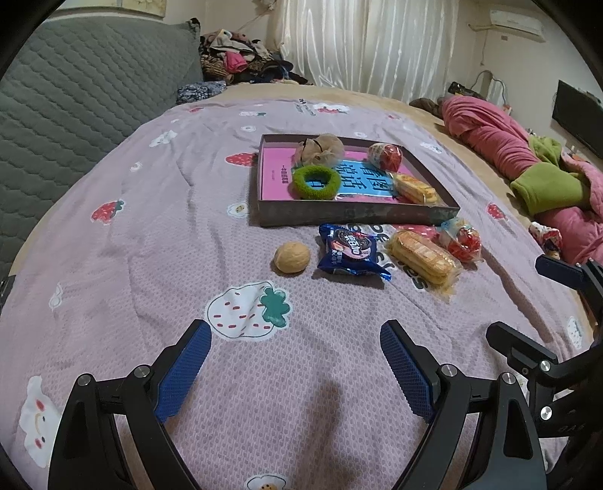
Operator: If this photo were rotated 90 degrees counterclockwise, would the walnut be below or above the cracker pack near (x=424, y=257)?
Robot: below
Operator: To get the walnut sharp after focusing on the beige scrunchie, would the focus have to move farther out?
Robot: no
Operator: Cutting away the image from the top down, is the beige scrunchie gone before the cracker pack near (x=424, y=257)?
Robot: yes
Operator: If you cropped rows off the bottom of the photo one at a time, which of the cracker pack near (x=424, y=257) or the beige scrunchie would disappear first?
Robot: the cracker pack
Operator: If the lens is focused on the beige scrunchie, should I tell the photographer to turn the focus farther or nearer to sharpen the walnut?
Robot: nearer
